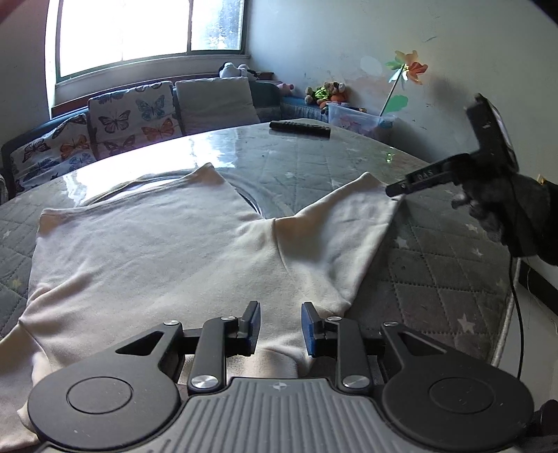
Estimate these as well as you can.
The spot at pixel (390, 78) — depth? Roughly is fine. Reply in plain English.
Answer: Measured from the camera, the spot at pixel (390, 78) is 139 centimetres away.
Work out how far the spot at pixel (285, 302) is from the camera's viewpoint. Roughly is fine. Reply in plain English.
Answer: In camera coordinates, the spot at pixel (285, 302) has a depth of 20 centimetres.
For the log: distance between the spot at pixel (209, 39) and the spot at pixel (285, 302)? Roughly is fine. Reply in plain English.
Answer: Going straight from the spot at pixel (209, 39) to the spot at pixel (285, 302) covers 305 centimetres.
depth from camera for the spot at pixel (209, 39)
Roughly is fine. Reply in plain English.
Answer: The spot at pixel (209, 39) is at a depth of 207 centimetres.
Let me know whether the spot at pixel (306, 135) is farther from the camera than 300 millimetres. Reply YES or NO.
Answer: YES.
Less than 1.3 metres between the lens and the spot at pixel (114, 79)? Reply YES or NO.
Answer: NO.
